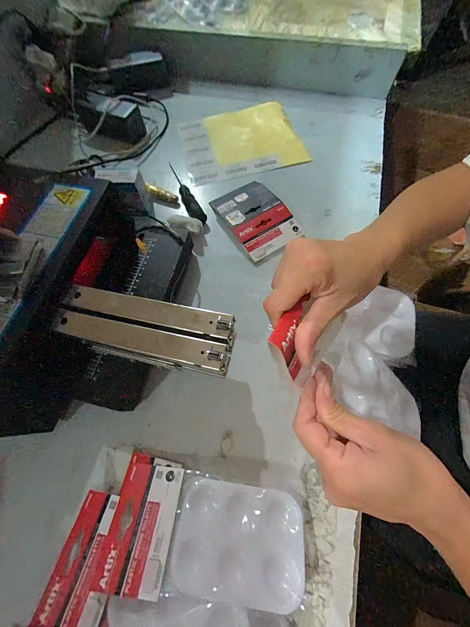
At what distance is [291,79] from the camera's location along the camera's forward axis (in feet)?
1.76

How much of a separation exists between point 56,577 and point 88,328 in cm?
24.1

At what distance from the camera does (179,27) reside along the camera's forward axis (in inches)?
20.69

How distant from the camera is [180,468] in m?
0.28

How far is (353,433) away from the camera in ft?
0.56

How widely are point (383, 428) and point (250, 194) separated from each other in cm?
39.6

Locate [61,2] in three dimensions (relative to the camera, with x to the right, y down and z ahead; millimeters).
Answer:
(-379, -679, 529)

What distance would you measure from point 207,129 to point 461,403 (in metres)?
0.63

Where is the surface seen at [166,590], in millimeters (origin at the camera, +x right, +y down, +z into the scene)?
(-62, 249, 218)

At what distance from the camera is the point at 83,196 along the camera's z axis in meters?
0.29

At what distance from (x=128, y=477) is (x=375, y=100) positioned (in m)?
0.84

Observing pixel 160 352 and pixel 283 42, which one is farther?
pixel 283 42

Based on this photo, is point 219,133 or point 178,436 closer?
point 178,436

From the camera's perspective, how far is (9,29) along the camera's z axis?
0.45 meters

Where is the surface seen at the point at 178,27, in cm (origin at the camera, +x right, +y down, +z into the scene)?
(-12.2, -62.2, 52.8)

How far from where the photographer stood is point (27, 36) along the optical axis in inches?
18.13

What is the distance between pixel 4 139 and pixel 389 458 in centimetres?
79.6

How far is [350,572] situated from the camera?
0.827 feet

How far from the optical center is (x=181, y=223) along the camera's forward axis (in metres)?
0.39

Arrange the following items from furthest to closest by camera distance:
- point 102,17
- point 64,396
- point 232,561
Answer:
1. point 102,17
2. point 64,396
3. point 232,561

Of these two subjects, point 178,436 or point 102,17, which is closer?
point 178,436

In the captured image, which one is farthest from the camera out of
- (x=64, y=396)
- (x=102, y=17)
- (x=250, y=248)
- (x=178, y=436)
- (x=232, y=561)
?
(x=102, y=17)

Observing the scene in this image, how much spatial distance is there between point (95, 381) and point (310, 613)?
12.81 inches
